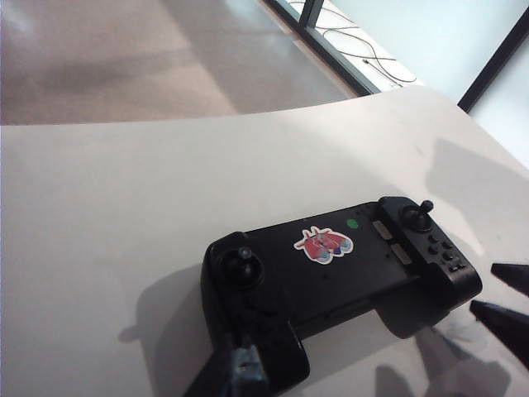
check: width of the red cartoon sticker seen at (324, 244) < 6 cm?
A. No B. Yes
B

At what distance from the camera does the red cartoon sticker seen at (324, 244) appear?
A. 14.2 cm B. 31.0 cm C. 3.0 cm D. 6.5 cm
B

